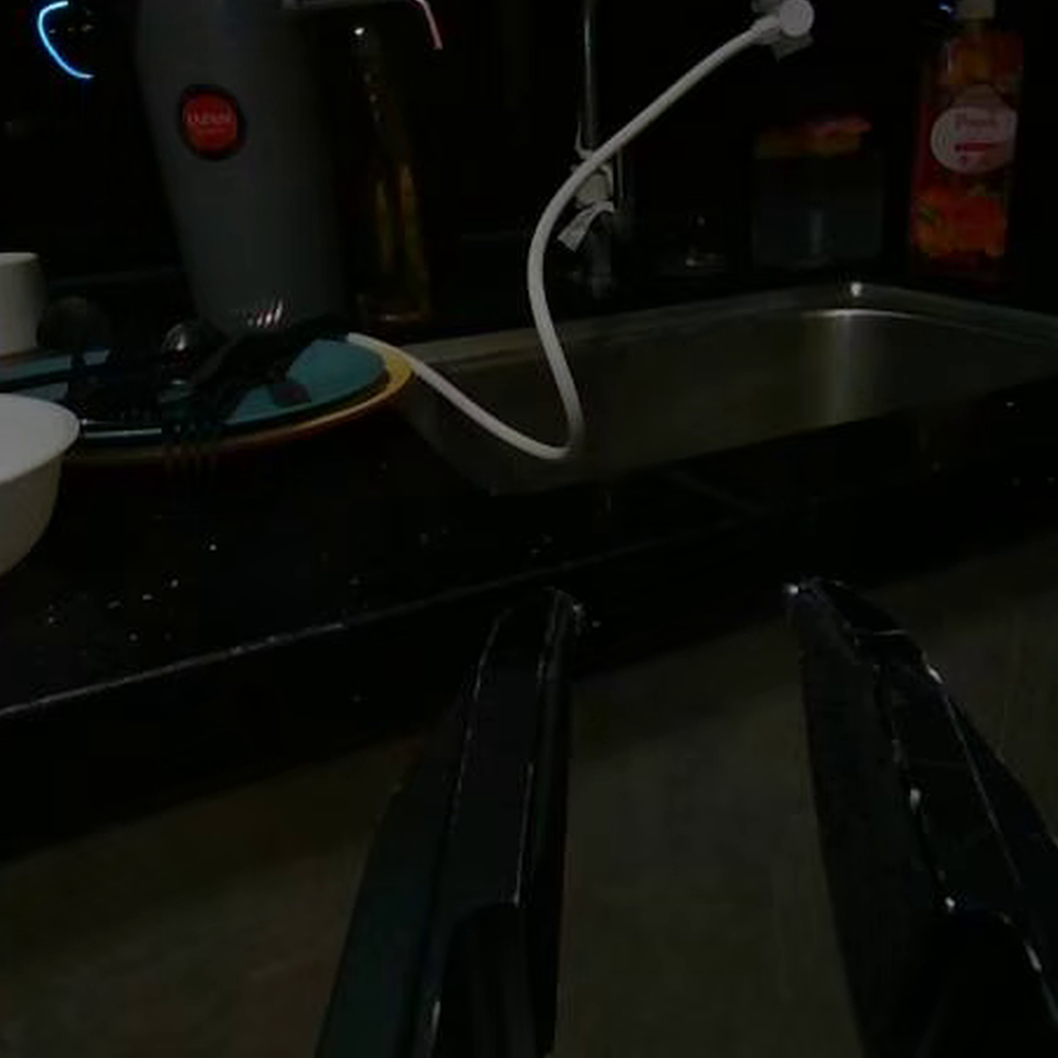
[request] open gripper how much for the red round label at column 211, row 118? [millimetres]
[reply] 42 millimetres
